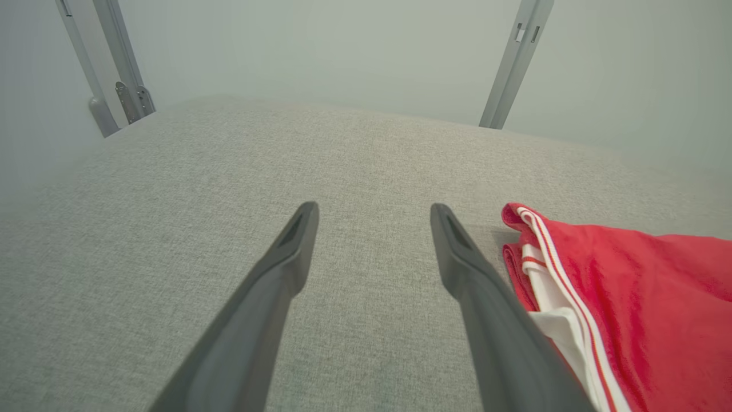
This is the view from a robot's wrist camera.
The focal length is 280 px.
Of the two, the surface at [337, 94] and the surface at [526, 151], which is closest to the camera? the surface at [526, 151]
I'd like the distance from the camera to the surface at [225, 38]. Use cm. 69.3cm
How far is the surface at [436, 193] from me, looking through this camera (cm)? 27.6cm
Which sits in front relative to the camera, the surface at [279, 71] or the surface at [419, 142]? the surface at [419, 142]
